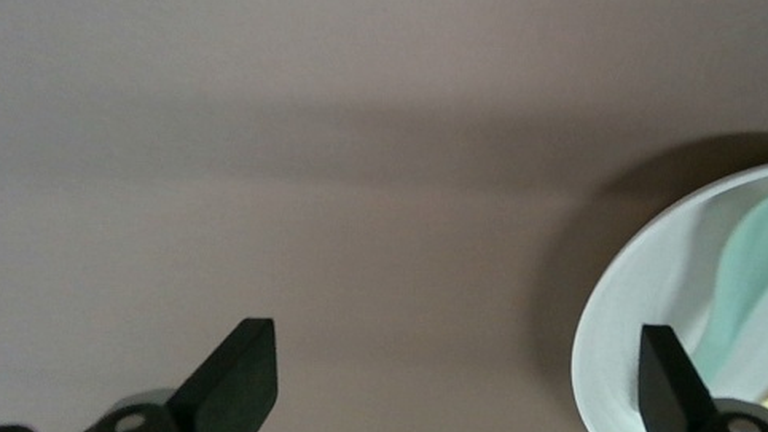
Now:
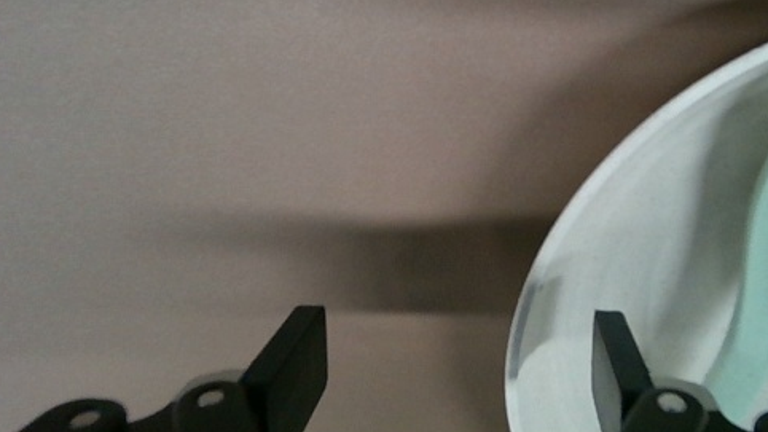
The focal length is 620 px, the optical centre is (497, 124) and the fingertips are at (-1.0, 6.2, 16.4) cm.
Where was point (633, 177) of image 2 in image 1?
[651, 240]
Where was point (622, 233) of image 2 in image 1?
[644, 269]
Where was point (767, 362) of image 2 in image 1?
[728, 347]
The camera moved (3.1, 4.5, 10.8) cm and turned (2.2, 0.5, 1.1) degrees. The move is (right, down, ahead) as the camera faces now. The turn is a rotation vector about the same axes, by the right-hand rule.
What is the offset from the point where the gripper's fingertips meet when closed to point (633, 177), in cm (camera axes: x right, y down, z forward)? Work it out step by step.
Match in image 1: (651, 240)
Lens distortion: small
With the camera's turn undone = (651, 240) rotated by (-2.2, -0.5, -1.1) degrees = (649, 262)
Disparity in y = 262 − 177 = 85 px
Pixels from centre = 262 − 124 = 138 px
Depth = (focal length × move down − pixels from centre × move ahead) / disparity = (620 × 4.5 − 138 × 10.8) / 85 = (2790 − 1490.4) / 85 = 1299.6 / 85 = 15.3 cm
Right of the camera = (x − centre x) × depth / focal length = (633 − 497) × 15.3 / 620 = 3.4 cm
Down from the camera = (y − centre y) × depth / focal length = (177 − 124) × 15.3 / 620 = 1.3 cm
From the fingertips = (right, down, depth) − fingertips = (3.4, 1.3, 15.3) − (-1.0, 6.2, 16.4) = (4.4, -4.9, -1.1) cm
If I closed now, would that point be between the fingertips? no
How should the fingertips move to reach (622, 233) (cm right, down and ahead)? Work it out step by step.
Match in image 1: (644, 269)
Lens distortion: small
With the camera's turn undone = (644, 269) rotated by (-2.2, -0.5, -1.1) degrees = (643, 291)
Disparity in y = 291 − 233 = 58 px
Pixels from centre = 291 − 124 = 167 px
Depth = (focal length × move down − pixels from centre × move ahead) / disparity = (620 × 4.5 − 167 × 10.8) / 58 = (2790 − 1803.6) / 58 = 986.4 / 58 = 17.0 cm
Right of the camera = (x − centre x) × depth / focal length = (622 − 497) × 17.0 / 620 = 3.4 cm
Down from the camera = (y − centre y) × depth / focal length = (233 − 124) × 17.0 / 620 = 3.0 cm
From the fingertips = (right, down, depth) − fingertips = (3.4, 3.0, 17.0) − (-1.0, 6.2, 16.4) = (4.4, -3.2, 0.6) cm
If I closed now, would that point be between the fingertips? no
